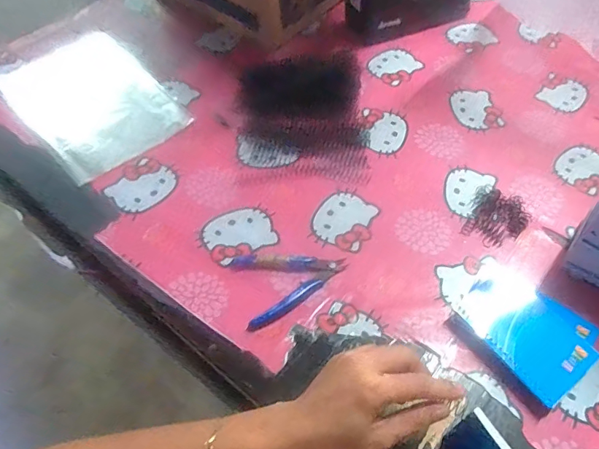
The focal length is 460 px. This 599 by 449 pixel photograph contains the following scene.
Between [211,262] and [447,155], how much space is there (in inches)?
13.36

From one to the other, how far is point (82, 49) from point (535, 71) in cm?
71.8

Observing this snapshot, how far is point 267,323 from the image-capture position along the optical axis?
48.7cm

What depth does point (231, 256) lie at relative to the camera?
54.3 cm

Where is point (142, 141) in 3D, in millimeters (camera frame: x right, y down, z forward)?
(-202, -108, 658)

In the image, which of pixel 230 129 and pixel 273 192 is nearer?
pixel 273 192

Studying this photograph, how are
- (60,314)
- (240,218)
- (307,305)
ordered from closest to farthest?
1. (307,305)
2. (240,218)
3. (60,314)

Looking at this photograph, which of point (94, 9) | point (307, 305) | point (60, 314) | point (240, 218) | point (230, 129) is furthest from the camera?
point (60, 314)

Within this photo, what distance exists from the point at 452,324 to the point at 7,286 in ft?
5.047

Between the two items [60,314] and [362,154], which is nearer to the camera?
[362,154]

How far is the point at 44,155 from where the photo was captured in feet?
2.134

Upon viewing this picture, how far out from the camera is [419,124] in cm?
65.3

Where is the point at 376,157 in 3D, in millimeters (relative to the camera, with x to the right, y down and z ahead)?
(106, -90, 620)

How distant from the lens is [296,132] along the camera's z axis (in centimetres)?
64.7

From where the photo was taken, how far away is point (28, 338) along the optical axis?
1494 mm

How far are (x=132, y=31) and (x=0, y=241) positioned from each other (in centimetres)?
120.1

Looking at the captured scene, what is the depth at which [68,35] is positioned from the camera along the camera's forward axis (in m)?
0.820

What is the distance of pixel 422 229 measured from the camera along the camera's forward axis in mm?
547

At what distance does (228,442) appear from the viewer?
1.160 feet

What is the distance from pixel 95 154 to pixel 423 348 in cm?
48.2

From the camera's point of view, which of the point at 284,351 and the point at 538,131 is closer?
the point at 284,351

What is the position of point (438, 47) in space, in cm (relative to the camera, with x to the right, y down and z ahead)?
(23.3, -29.4, 75.8)

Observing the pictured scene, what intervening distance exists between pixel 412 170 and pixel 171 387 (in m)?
0.948
